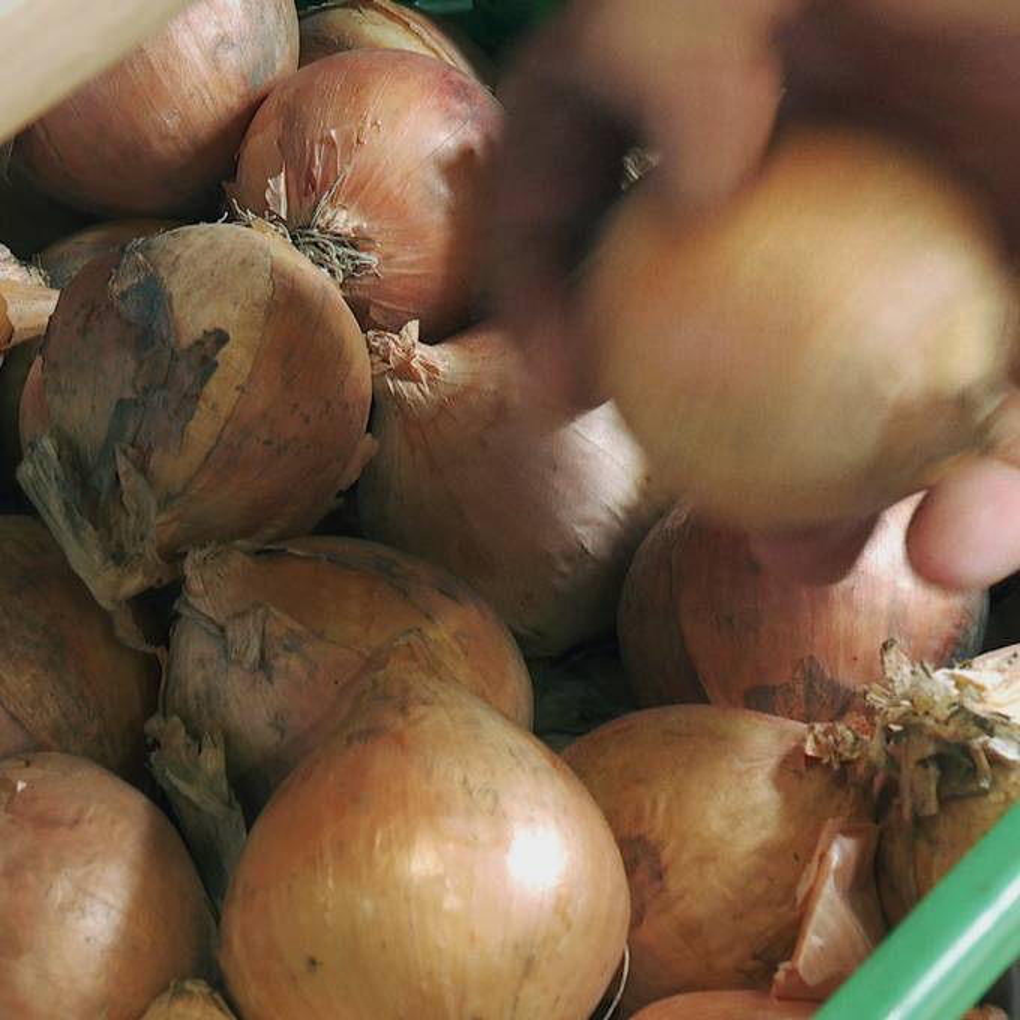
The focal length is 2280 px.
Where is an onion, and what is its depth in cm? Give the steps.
Pixel: (425, 872)
Opposite edges: (230, 893), (617, 854)
Size in the image = √((617 - 230)² + (893 - 854)²) = 389 px
Actual size ≈ 7.3 cm
Distance = focal length · actual size / size in the image = 2280 · 7.3 / 389 = 42.8 cm
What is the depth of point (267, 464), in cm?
51.8
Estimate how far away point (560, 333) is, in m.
0.44
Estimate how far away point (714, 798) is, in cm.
47.9
